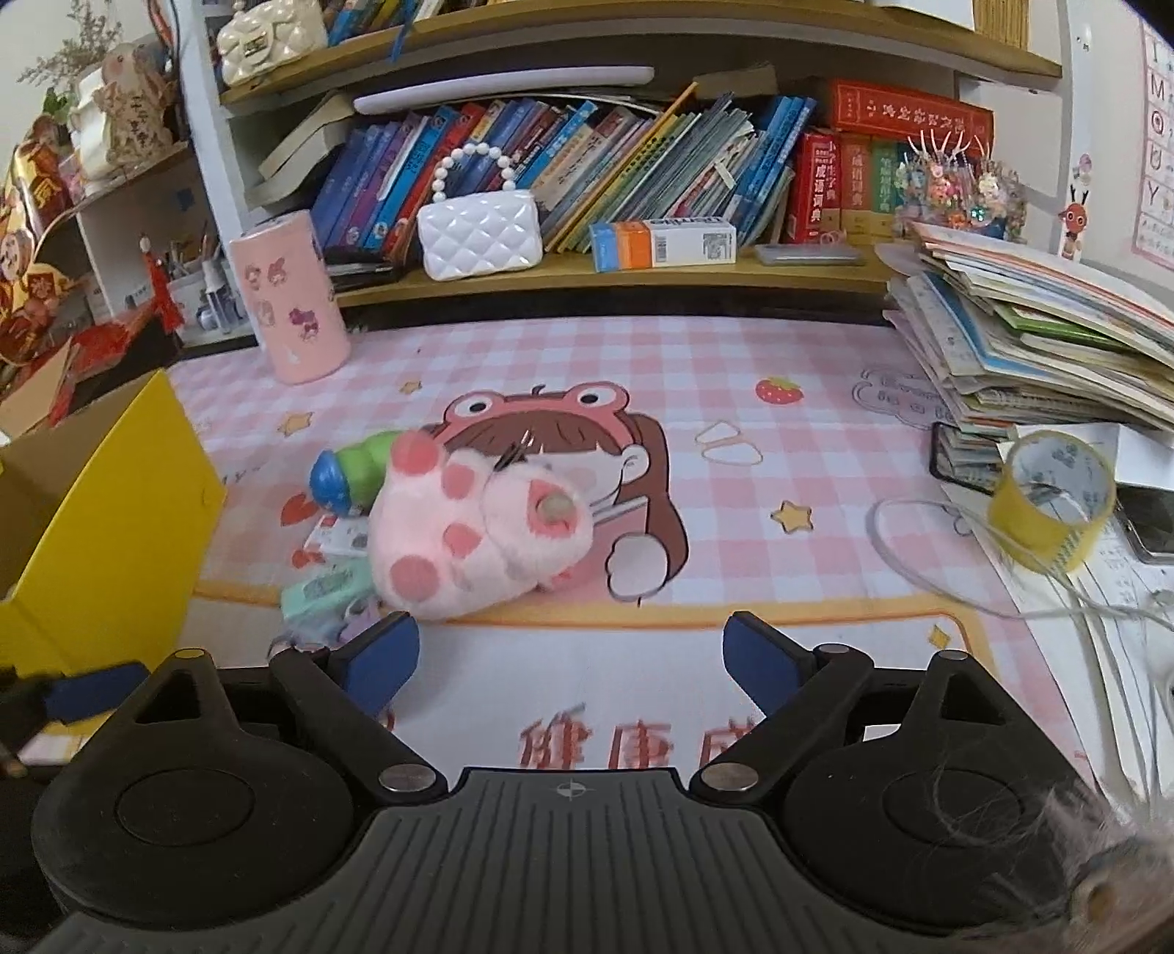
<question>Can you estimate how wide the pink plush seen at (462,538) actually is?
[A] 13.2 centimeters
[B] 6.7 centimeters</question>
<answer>B</answer>
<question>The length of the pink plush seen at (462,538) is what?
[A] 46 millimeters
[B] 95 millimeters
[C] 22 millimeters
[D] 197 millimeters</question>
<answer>B</answer>
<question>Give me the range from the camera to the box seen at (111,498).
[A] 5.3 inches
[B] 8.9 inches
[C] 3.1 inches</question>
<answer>B</answer>
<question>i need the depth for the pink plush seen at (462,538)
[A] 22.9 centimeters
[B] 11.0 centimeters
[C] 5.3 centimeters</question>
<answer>A</answer>
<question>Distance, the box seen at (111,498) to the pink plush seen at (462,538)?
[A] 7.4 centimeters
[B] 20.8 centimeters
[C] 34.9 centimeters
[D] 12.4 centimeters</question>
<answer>B</answer>
